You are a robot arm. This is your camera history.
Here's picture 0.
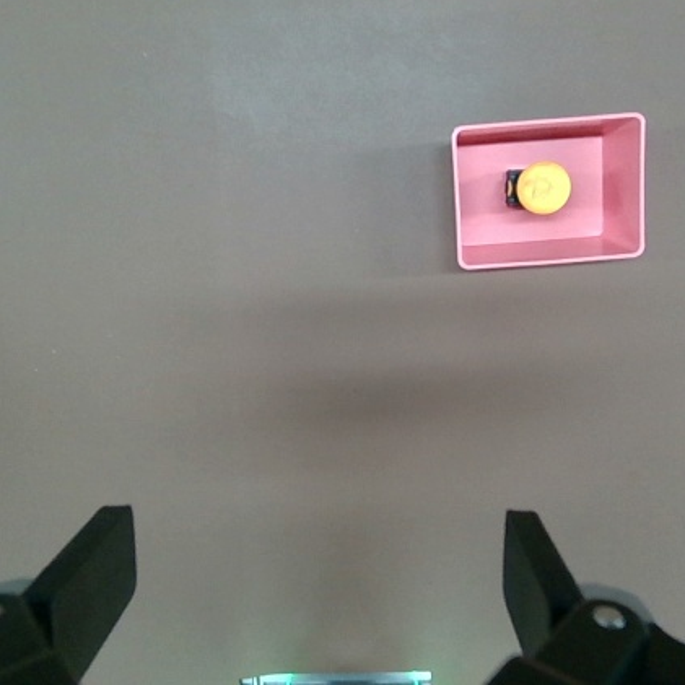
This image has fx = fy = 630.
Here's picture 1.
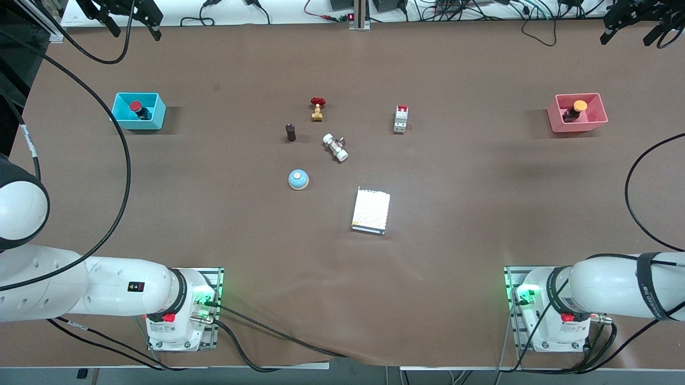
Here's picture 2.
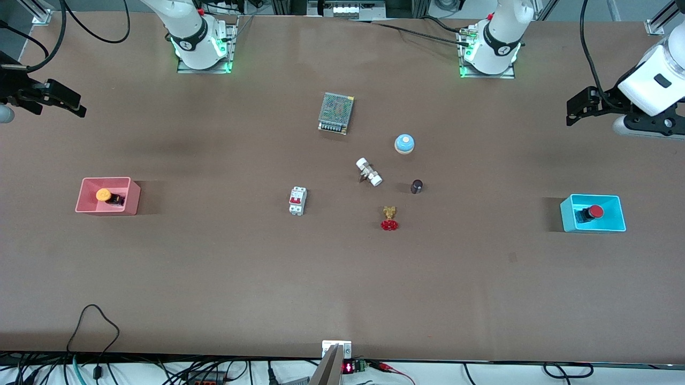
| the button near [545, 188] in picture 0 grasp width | 1.6 inches. |
